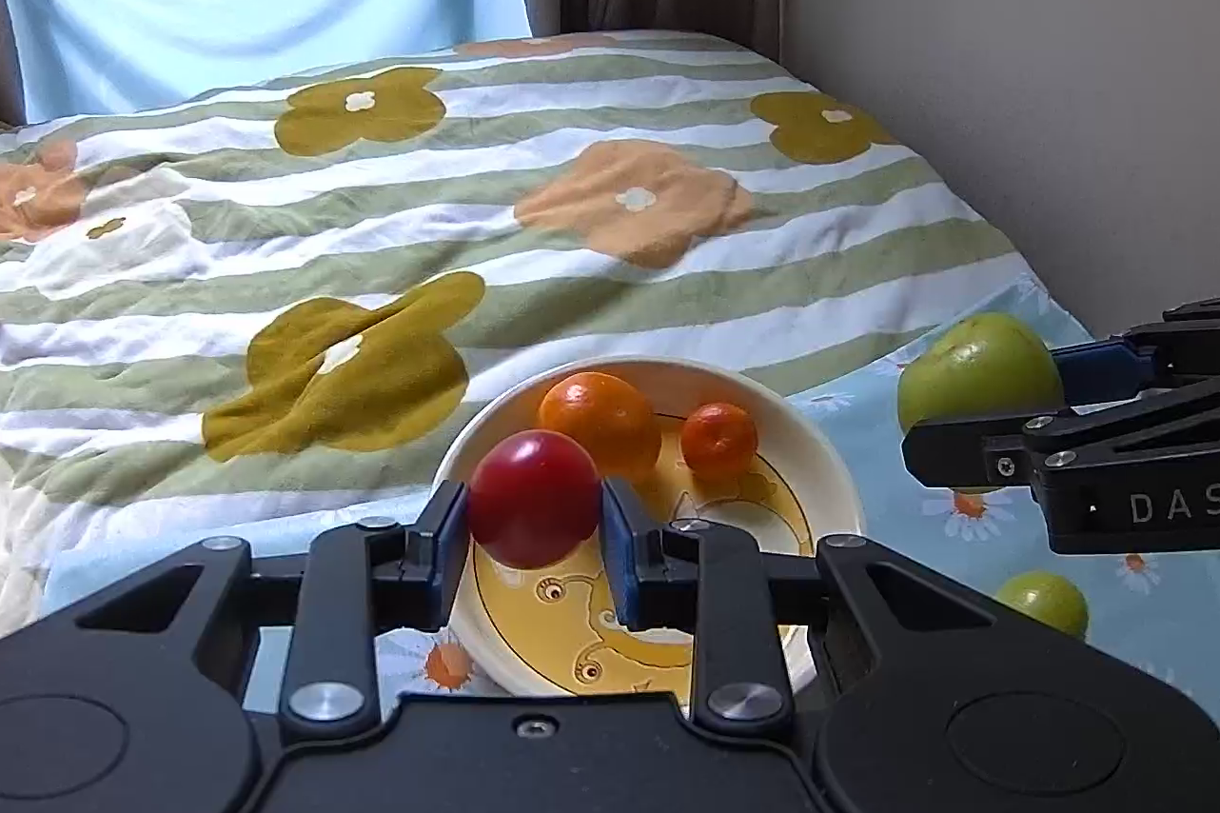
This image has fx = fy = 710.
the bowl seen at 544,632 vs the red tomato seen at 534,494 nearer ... the red tomato
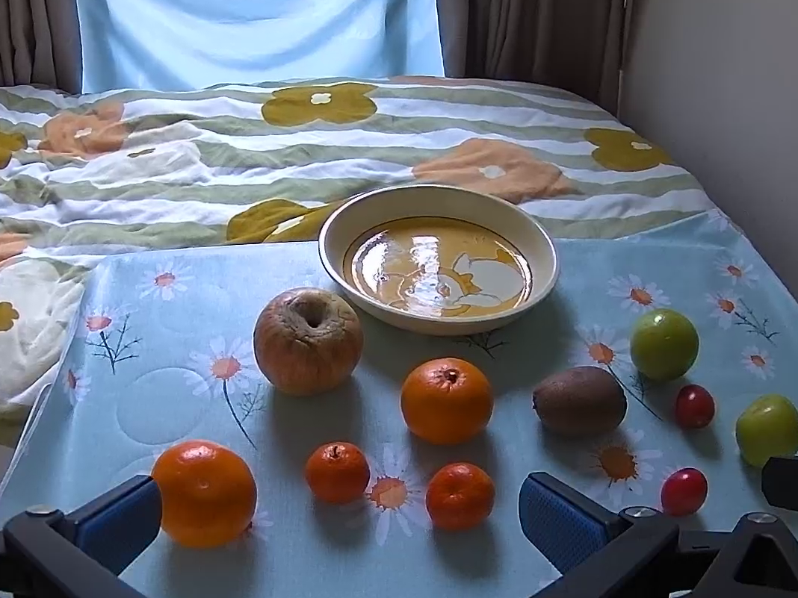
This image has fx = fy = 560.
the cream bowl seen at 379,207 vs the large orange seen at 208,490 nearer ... the large orange
